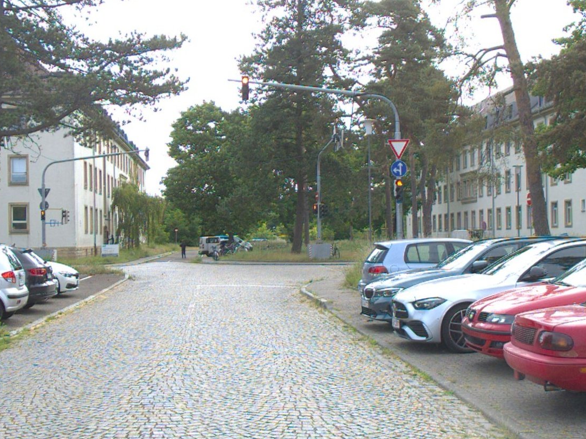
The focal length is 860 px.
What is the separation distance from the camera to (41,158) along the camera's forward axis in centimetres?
6382

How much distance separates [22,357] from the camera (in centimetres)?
1155

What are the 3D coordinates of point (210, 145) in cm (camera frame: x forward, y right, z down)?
(7263, -705, -598)

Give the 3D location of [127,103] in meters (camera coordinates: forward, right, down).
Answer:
(33.77, -6.56, -4.39)

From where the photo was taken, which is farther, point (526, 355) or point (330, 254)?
point (330, 254)

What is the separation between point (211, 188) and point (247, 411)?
2539 inches

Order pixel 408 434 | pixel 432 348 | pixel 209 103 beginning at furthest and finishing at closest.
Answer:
pixel 209 103, pixel 432 348, pixel 408 434

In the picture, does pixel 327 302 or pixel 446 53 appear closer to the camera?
pixel 327 302

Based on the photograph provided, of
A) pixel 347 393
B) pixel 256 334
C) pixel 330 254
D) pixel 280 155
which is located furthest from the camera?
pixel 280 155

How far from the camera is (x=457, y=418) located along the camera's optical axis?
770cm

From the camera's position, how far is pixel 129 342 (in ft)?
41.8

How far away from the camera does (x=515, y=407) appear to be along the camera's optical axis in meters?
7.98

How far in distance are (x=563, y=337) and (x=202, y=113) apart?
68721mm

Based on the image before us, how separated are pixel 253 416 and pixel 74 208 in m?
59.0

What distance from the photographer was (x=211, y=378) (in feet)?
30.6

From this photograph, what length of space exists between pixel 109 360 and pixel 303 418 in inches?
166

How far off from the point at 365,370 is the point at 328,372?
467 mm

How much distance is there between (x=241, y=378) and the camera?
30.7ft

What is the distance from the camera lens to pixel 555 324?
24.9 feet

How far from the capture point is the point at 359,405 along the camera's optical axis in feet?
25.8

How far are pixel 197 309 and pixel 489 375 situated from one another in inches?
394

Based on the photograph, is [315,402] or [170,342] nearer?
[315,402]

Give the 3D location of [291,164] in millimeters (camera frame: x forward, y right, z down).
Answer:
(59308, -139, -3645)
